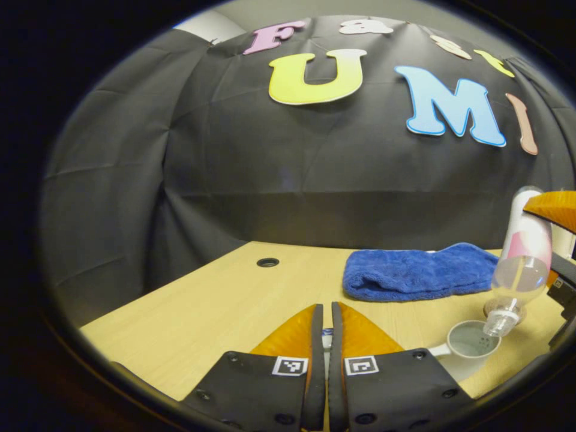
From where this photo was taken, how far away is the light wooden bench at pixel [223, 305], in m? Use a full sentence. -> The range from the camera to the light wooden bench at pixel [223, 305] is 0.285 m.
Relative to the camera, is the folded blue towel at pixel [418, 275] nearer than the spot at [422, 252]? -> yep
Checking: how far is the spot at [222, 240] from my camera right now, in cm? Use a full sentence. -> From where the picture was taken, the spot at [222, 240] is about 69.9 cm away.
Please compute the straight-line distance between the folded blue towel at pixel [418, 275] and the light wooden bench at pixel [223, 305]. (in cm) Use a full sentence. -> In the real scene, the folded blue towel at pixel [418, 275] and the light wooden bench at pixel [223, 305] are separated by 36.0 cm, point to point.
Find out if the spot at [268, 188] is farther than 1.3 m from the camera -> nope
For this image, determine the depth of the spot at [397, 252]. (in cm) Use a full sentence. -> The estimated depth of the spot at [397, 252] from the camera is 39.8 cm.
